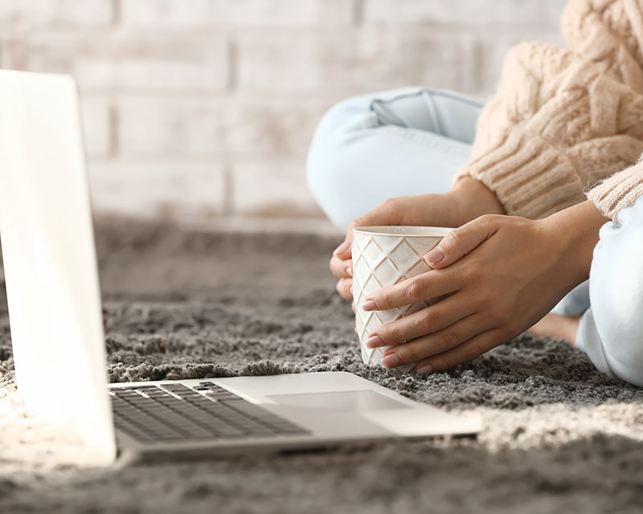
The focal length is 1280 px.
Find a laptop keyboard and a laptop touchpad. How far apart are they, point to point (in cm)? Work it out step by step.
Laptop keyboard: pixel (194, 415), depth ~ 82.2 cm
Laptop touchpad: pixel (340, 401), depth ~ 86.5 cm
Offset in the image plane ~ 9.5 cm
Depth offset = 86.5 - 82.2 = 4.3 cm
Distance = sqrt(offset in the image plane**2 + depth offset**2) = sqrt(9.5**2 + 4.3**2) = 10.4 cm
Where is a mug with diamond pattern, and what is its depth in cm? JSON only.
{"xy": [386, 271], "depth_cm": 93.4}
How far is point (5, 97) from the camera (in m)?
0.818
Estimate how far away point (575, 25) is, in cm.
123.1
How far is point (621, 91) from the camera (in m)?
1.142
